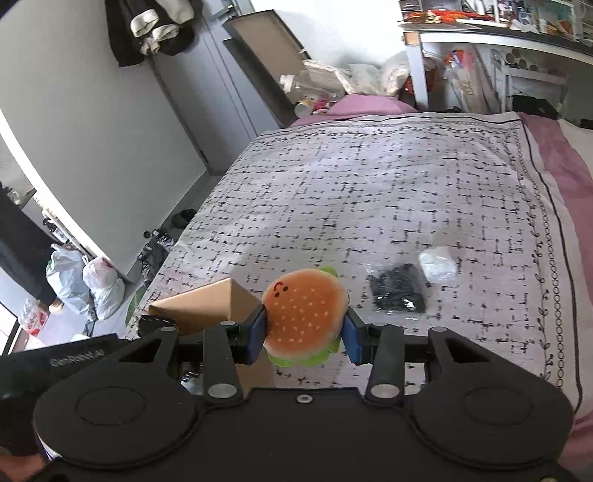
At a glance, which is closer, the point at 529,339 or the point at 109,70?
the point at 529,339

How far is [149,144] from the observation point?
4.342ft

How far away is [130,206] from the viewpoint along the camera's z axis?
127.1 cm

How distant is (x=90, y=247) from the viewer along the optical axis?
45.29 inches

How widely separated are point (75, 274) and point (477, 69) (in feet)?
6.61

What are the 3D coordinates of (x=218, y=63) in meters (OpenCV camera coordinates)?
(-0.431, -0.914, 1.127)

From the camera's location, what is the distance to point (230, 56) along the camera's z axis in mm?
1084

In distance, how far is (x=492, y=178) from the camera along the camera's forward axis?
0.40m

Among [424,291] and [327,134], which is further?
[327,134]

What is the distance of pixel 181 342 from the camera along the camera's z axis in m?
0.08

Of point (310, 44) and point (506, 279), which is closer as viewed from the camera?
point (506, 279)

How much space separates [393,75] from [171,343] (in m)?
0.90

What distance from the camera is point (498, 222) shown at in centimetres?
33.4

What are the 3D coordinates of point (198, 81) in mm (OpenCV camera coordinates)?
(-582, -893, 1244)

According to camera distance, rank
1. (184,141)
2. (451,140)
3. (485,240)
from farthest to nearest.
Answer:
(184,141)
(451,140)
(485,240)

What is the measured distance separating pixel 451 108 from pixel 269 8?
866 millimetres

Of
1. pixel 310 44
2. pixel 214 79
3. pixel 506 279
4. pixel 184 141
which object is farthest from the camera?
pixel 184 141

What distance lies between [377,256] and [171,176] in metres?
1.50

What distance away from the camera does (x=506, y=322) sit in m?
0.25

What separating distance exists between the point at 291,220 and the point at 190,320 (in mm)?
245

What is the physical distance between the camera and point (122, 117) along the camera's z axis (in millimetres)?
1127

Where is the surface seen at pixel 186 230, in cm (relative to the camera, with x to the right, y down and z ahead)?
(-26.5, -3.3, 58.3)

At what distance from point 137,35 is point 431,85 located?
1.22m
